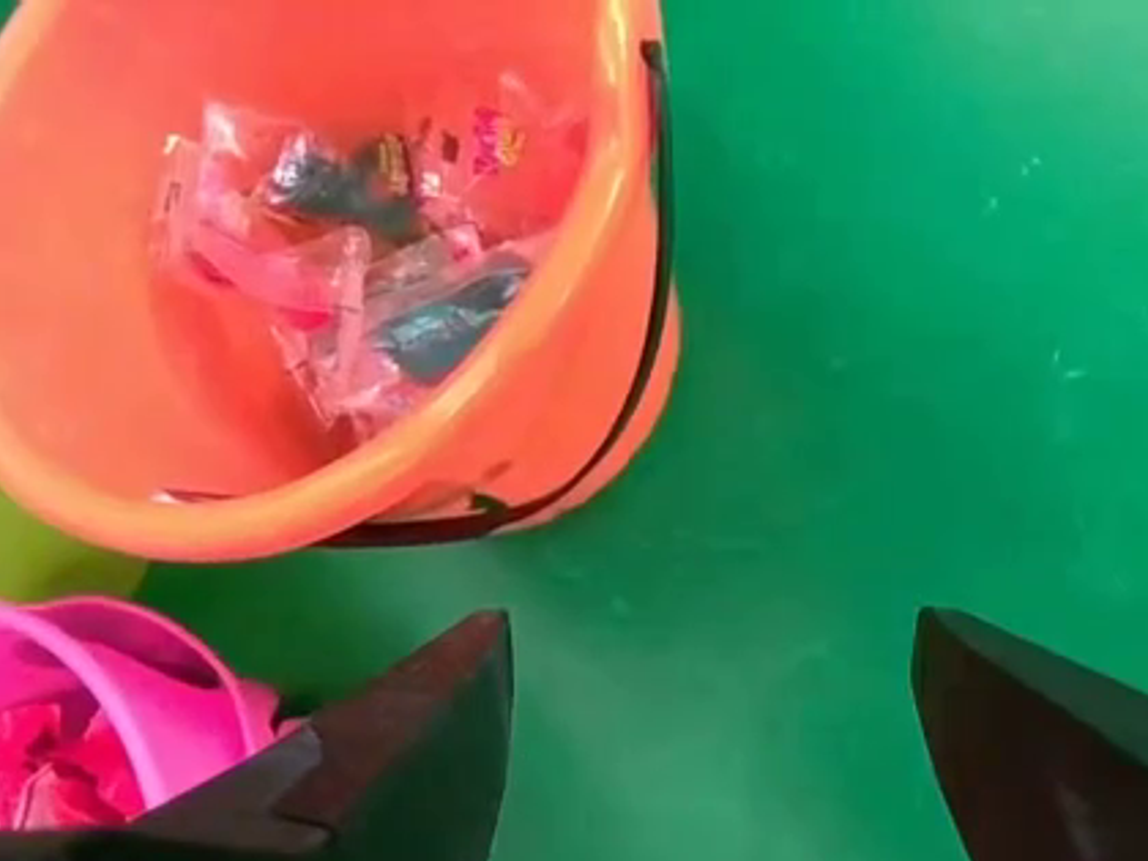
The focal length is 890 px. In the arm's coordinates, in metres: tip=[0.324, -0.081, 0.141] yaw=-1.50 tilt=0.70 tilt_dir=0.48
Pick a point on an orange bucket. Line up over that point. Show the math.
Orange bucket: at (116, 384)
Going straight down, the gripper lands at: (858, 702)
Gap right in the picture ≈ -0.166 m
Gap up in the picture ≈ 0.074 m
Picture right, in the arm's axes = (cos(yaw), sin(yaw)) = (cos(-1.50), sin(-1.50)) = (0.071, -0.997)
Picture up, in the arm's axes = (-sin(yaw), cos(yaw)) = (0.997, 0.071)
Move = gap right · picture right + gap up · picture up = -0.166 · (0.071, -0.997) + 0.074 · (0.997, 0.071) = (0.062, 0.171) m
New position = tip + move = (0.324, -0.081) + (0.062, 0.171) = (0.386, 0.090) m
Distance to move = √(0.062² + 0.171²) = 0.182 m
Lined up already (within 0.02 m)? 0.182 ≥ 0.02, so no
